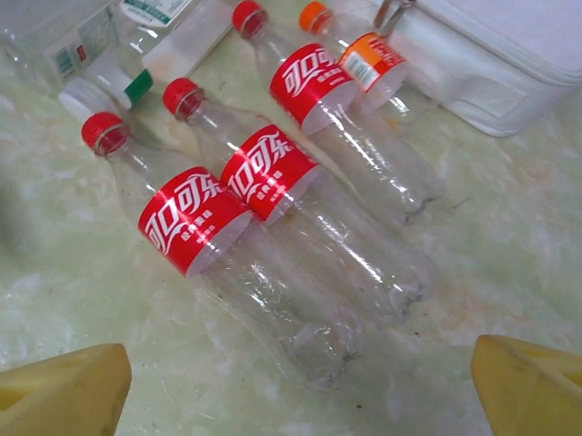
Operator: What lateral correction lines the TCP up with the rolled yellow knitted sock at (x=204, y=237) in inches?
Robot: I'd need a view that shows the rolled yellow knitted sock, and this one doesn't.
